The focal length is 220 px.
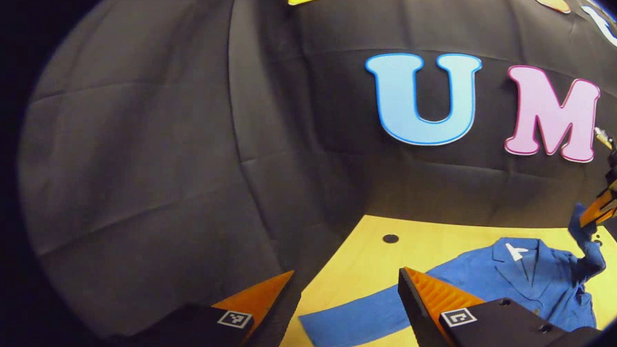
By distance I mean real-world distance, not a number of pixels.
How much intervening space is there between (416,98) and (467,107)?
0.502 feet

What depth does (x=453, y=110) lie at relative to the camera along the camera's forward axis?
49.5cm

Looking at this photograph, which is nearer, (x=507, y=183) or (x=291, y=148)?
(x=507, y=183)

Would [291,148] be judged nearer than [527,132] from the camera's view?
No

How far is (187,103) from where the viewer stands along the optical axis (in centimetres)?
56.7

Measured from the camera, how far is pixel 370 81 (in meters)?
0.597

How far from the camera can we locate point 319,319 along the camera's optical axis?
0.371 metres

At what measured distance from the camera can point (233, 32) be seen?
0.606m

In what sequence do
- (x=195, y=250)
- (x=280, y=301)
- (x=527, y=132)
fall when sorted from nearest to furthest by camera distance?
1. (x=280, y=301)
2. (x=527, y=132)
3. (x=195, y=250)

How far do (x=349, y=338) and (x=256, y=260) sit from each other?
1.641 feet

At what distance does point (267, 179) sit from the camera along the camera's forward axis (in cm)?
76.5

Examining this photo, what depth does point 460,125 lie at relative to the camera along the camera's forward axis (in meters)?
0.501

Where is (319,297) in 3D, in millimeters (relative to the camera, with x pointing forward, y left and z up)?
(440, -13, -327)

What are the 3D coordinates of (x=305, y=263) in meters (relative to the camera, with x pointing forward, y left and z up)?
(0.871, 0.024, -0.431)

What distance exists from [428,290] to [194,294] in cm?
74.2

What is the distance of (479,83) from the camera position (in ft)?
1.380

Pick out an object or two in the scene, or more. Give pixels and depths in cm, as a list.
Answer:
- black cloth wall (183, 130): 56.6 cm

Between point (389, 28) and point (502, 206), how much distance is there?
73.2 cm
